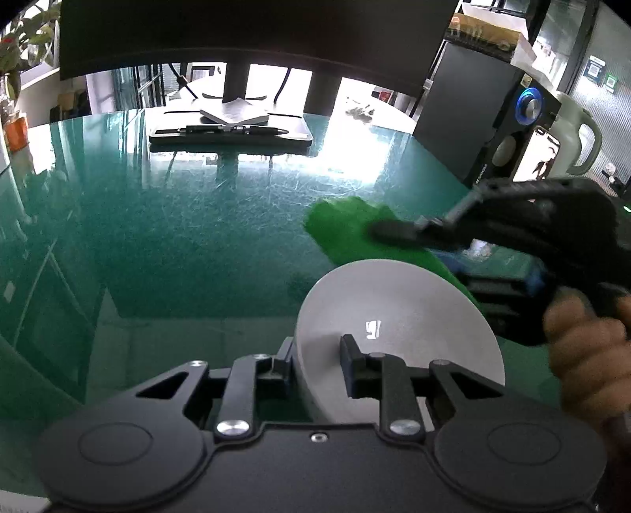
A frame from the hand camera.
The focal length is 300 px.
[request] The white bowl at 398,315 and the black speaker at 485,122: which of them is farther from the lens?
[reply] The black speaker
[request] the depth at the bright green cloth at 347,229?
[reply] 0.179 meters
[request] Can you estimate how far the black speaker at 485,122 is from the bright green cloth at 347,229?
[reply] 0.368 meters
